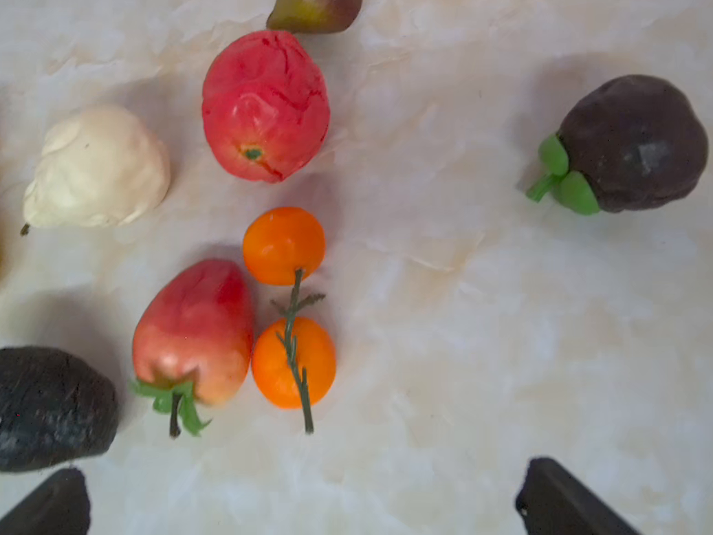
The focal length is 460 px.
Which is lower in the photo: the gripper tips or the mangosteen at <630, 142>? the gripper tips
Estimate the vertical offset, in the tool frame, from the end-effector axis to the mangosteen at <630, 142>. 2.6 cm up
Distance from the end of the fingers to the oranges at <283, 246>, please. ~14.3 cm
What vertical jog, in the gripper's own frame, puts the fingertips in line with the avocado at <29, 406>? 8.5 cm down
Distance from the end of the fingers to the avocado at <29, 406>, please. ~18.4 cm
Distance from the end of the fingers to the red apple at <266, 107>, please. ~16.8 cm
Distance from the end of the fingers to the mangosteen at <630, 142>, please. ~19.8 cm
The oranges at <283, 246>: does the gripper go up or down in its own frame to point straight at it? down
